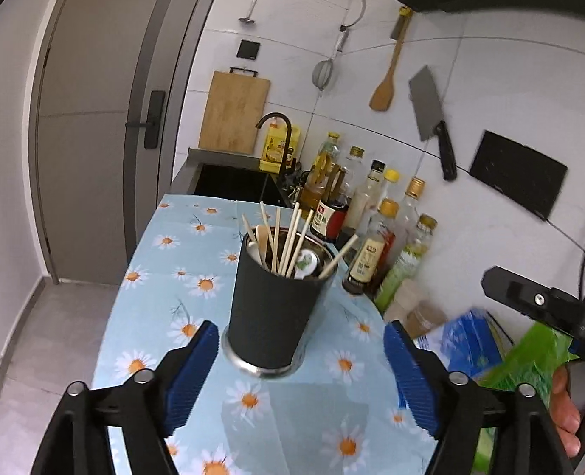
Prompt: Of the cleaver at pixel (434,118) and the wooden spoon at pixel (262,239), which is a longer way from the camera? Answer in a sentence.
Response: As for the cleaver at pixel (434,118) and the wooden spoon at pixel (262,239), the farther away is the cleaver.

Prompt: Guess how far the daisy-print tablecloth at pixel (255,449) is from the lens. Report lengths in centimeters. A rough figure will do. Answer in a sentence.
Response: The daisy-print tablecloth at pixel (255,449) lies at roughly 21 cm from the camera.

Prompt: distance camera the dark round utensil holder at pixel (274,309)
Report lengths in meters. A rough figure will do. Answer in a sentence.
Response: The distance from the camera to the dark round utensil holder at pixel (274,309) is 0.25 m.

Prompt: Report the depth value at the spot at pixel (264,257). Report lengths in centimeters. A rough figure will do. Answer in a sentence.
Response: The distance between the lens and the spot at pixel (264,257) is 30 cm.

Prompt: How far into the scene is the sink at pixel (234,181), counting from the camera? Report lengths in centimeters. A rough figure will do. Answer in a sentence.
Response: The sink at pixel (234,181) lies at roughly 114 cm from the camera.

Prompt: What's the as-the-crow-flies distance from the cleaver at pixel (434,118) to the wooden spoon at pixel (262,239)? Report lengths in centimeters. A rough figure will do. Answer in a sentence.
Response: The distance separating the cleaver at pixel (434,118) and the wooden spoon at pixel (262,239) is roughly 43 cm.

